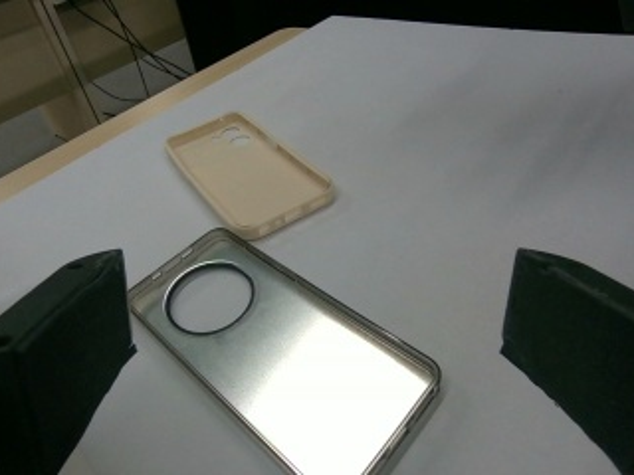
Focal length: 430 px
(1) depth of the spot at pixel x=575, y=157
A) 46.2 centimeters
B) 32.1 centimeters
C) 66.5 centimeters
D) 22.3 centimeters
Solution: B) 32.1 centimeters
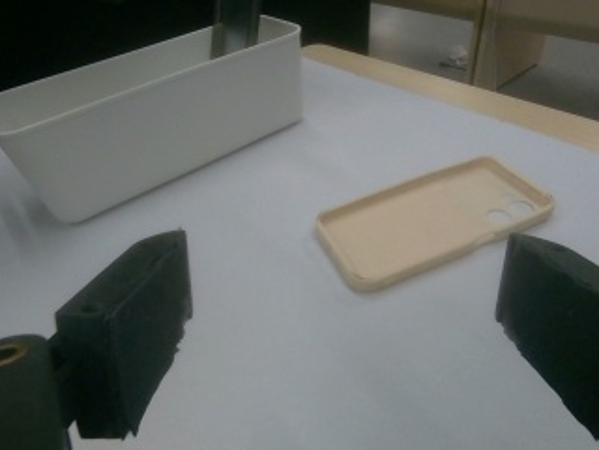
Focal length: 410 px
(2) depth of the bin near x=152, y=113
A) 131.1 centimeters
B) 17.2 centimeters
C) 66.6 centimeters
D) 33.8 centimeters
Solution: D) 33.8 centimeters
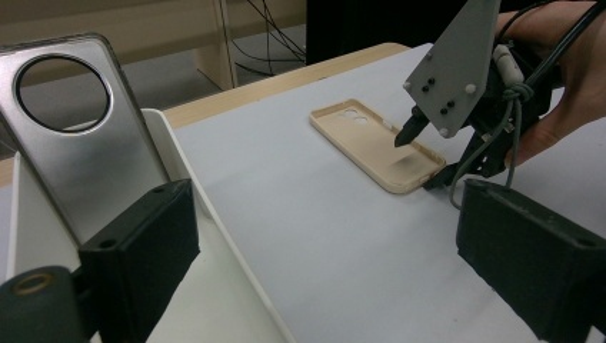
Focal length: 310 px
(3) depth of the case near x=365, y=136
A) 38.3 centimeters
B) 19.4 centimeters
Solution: A) 38.3 centimeters
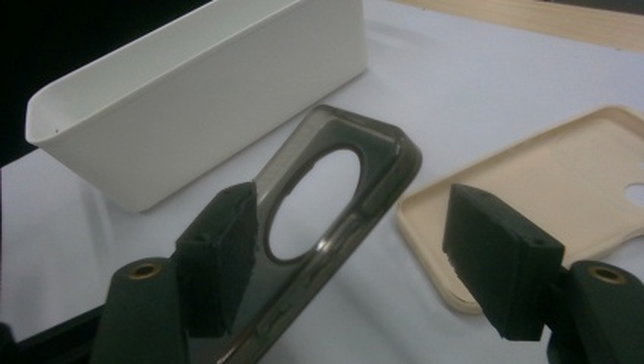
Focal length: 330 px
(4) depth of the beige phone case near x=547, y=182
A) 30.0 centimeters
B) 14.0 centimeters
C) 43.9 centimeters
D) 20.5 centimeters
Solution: D) 20.5 centimeters
